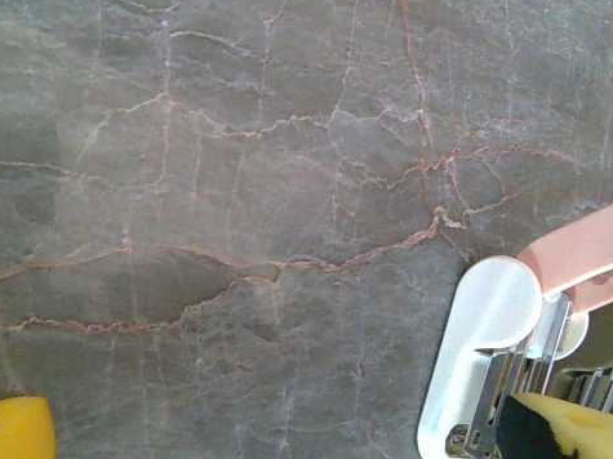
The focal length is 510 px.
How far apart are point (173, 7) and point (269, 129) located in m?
0.032

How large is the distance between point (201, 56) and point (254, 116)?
1.7cm

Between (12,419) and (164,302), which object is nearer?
(12,419)

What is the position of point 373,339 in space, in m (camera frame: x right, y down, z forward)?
(0.018, 0.030, 0.139)

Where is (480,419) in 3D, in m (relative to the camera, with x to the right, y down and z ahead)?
(0.048, 0.053, 0.144)

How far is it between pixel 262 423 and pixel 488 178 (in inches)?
3.88

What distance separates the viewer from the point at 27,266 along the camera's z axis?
0.090 metres

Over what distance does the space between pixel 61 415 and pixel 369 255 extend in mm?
82

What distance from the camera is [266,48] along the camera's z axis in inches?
4.47

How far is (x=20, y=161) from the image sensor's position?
88 mm

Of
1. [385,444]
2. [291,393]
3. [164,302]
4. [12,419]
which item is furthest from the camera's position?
[385,444]

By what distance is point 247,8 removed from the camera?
0.110m

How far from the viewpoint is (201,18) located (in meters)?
0.105

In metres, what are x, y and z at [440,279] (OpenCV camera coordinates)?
(0.039, 0.015, 0.152)

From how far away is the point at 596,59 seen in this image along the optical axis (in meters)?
0.187

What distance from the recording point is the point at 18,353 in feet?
0.296

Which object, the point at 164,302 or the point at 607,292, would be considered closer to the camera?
the point at 164,302

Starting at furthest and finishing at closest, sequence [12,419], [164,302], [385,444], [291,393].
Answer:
1. [385,444]
2. [291,393]
3. [164,302]
4. [12,419]

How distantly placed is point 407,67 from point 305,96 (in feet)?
0.111

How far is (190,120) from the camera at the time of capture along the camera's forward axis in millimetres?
105

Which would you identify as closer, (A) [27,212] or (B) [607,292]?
(A) [27,212]

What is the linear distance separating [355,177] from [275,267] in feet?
0.104

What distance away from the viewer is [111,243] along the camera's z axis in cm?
9.8
